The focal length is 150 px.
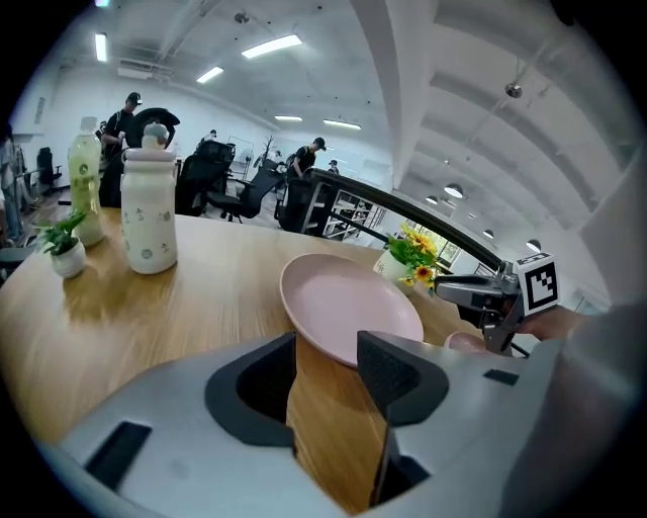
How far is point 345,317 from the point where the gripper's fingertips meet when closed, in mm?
133

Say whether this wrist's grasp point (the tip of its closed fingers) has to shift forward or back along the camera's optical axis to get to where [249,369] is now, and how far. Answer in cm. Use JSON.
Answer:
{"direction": "back", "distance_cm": 5.3}

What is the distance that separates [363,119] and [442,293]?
5.364 m

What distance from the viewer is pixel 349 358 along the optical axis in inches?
6.65

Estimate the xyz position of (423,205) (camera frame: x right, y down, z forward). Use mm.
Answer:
(3883, -2122, 5359)

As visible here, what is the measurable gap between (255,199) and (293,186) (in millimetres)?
609

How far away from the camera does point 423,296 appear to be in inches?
16.24

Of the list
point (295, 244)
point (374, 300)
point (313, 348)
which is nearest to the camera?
point (313, 348)

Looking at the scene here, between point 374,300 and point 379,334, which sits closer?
point 379,334

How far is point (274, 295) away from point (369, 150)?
18.486 feet

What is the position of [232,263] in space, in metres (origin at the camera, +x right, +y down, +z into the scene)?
(-0.166, 0.009, 0.244)

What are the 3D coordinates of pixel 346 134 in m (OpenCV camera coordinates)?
(0.664, -4.175, 4.252)

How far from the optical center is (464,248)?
66.6 cm

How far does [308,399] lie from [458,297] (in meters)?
0.234

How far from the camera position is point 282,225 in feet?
5.229

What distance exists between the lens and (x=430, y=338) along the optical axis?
9.89 inches

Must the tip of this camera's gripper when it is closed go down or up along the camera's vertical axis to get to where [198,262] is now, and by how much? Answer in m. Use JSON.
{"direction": "up", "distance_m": 0.047}

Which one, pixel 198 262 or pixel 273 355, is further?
pixel 198 262

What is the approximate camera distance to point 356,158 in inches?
181.80

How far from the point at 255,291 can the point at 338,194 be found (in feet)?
2.860

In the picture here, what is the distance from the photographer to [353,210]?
215.6cm

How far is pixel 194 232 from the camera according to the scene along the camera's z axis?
27.4 cm

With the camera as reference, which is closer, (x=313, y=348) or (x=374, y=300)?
(x=313, y=348)

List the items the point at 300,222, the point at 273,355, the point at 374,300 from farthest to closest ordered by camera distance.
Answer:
the point at 300,222
the point at 374,300
the point at 273,355

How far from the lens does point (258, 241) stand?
0.347 m

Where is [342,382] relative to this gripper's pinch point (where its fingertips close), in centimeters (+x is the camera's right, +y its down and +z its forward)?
(0.9, 8.3, 3.0)

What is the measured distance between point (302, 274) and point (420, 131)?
206.26 inches
